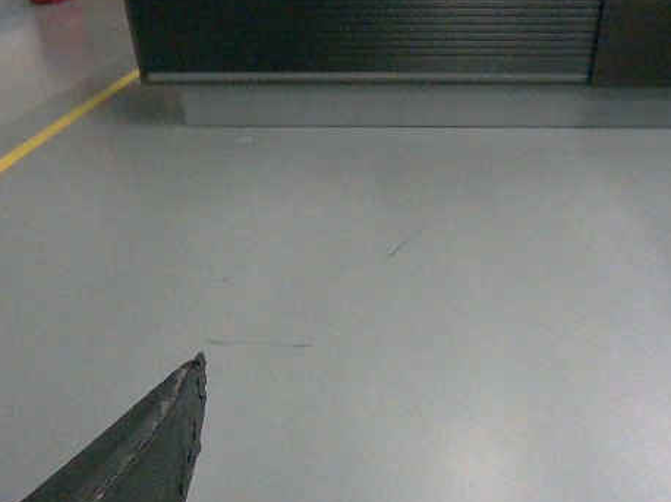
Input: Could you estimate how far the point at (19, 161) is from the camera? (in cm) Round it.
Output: Looks like 171 cm.
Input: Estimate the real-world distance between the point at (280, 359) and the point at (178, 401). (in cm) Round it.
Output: It comes to 89 cm.
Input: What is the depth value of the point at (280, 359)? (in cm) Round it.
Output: Close to 96 cm.
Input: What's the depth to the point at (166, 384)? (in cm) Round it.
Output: About 9 cm from the camera.
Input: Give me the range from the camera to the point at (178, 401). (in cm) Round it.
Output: Approximately 9 cm.
